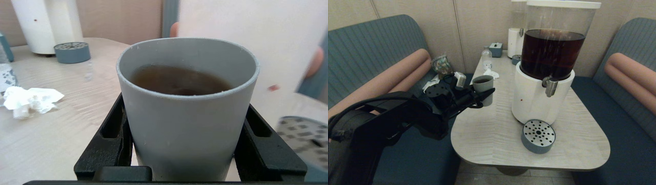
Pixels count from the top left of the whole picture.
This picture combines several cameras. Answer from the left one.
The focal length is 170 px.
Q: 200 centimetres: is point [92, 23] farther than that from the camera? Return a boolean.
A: False
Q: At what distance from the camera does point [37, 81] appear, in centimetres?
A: 49 centimetres
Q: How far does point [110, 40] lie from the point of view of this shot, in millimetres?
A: 914 millimetres
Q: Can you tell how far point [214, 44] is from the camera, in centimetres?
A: 10 centimetres
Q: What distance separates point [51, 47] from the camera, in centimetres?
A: 65 centimetres
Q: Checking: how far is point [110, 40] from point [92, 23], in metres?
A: 0.20 metres
